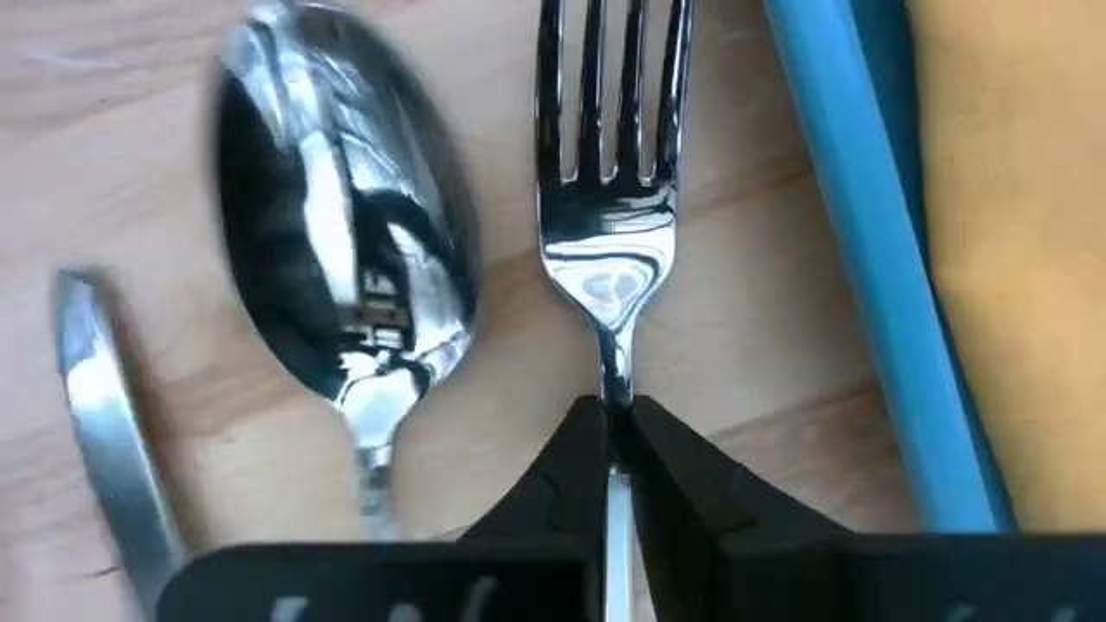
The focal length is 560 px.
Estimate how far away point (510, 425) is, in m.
0.106
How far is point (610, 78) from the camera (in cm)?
9.4
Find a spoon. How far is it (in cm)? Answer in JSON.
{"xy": [346, 327], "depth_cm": 9.7}
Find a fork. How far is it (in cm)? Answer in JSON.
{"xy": [605, 208], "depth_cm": 9.7}
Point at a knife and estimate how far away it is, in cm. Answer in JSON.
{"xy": [113, 431], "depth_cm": 9.9}
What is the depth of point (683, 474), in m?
0.072
